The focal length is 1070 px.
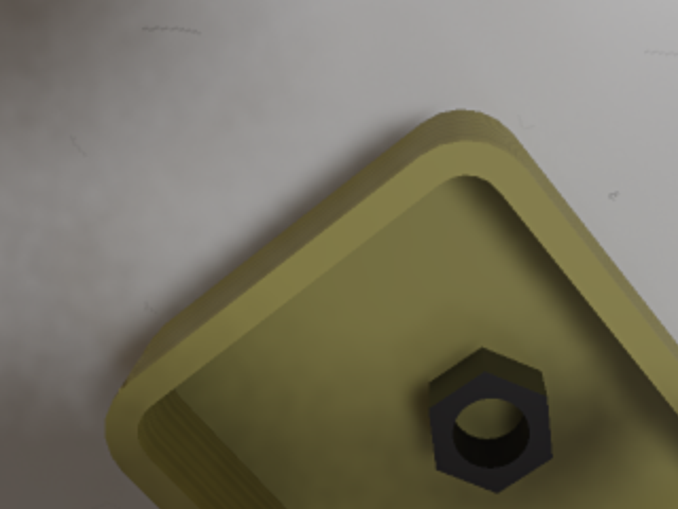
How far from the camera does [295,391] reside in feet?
0.603

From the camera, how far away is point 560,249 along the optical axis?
0.494 feet

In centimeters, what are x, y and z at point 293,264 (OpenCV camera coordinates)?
(-0.6, 0.1, 15.5)

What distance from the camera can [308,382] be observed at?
0.601 ft

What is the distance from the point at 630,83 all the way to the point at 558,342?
0.044 metres

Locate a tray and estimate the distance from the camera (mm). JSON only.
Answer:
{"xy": [350, 435], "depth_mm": 186}

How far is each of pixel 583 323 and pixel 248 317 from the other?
0.186ft

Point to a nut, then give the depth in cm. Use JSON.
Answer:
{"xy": [496, 452], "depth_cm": 17.9}

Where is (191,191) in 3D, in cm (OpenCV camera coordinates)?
(-2.4, -1.0, 17.7)

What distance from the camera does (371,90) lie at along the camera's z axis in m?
0.170

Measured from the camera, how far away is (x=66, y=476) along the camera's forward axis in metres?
0.196

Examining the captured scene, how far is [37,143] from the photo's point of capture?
17.7cm

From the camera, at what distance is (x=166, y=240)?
180 mm

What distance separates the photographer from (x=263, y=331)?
0.181 m
